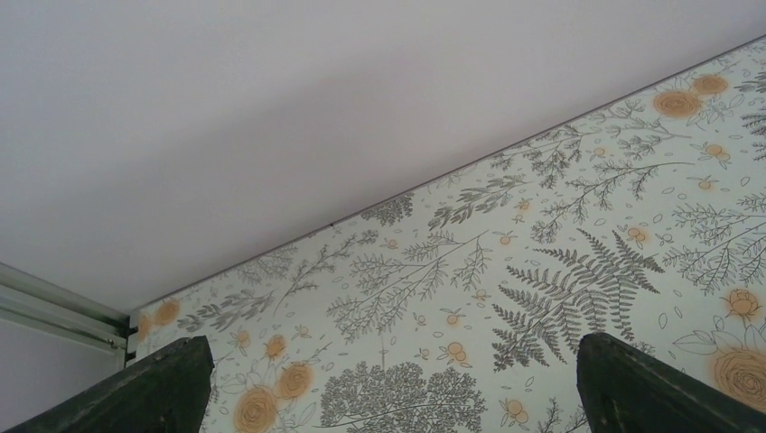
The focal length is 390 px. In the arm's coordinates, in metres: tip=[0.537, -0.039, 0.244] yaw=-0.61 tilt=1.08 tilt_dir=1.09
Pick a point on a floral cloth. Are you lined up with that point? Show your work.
Floral cloth: at (400, 325)
Going straight down, the gripper lands: below the image
Error right in the image ≈ -0.048 m
Error up in the image ≈ 0.095 m
Image right, in the arm's axes = (cos(yaw), sin(yaw)) = (cos(-0.61), sin(-0.61)) = (0.820, -0.573)
Image up, in the arm's axes = (-sin(yaw), cos(yaw)) = (0.573, 0.820)
Move = error right × image right + error up × image up = -0.048 × (0.820, -0.573) + 0.095 × (0.573, 0.820) = (0.015, 0.105) m
Target = tip + move = (0.537, -0.039) + (0.015, 0.105) = (0.552, 0.066) m
Distance to move = √(0.015² + 0.105²) = 0.106 m
Lined up (within 0.02 m)? 0.106 ≥ 0.02, so no
